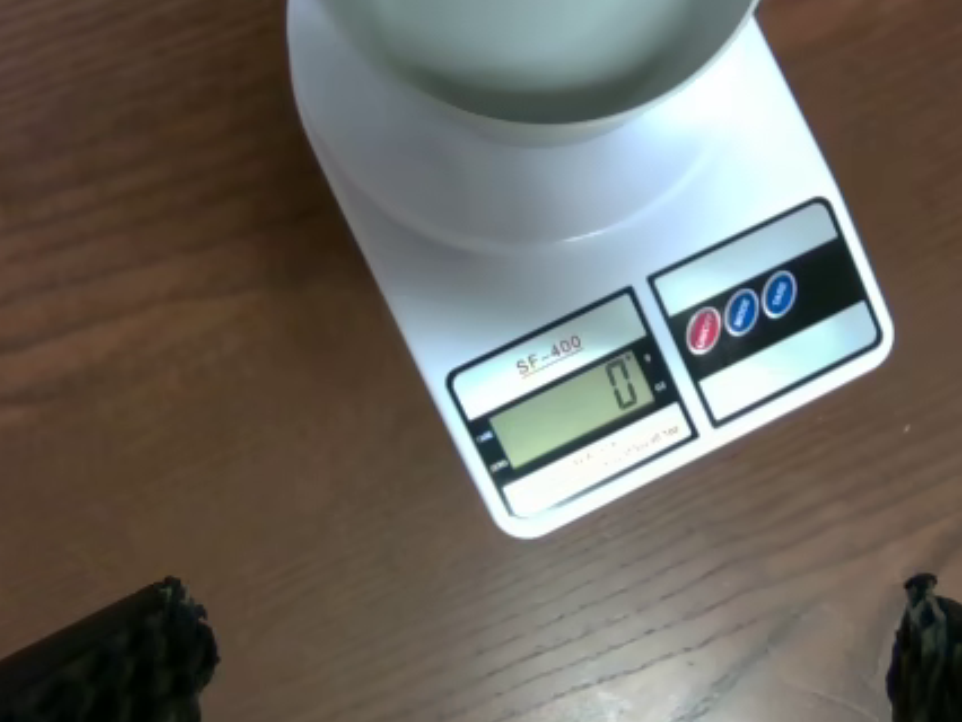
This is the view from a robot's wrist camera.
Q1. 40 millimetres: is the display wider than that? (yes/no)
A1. no

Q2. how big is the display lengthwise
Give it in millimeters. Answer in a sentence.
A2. It's about 52 millimetres long.

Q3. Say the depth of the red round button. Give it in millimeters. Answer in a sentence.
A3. That's 244 millimetres.

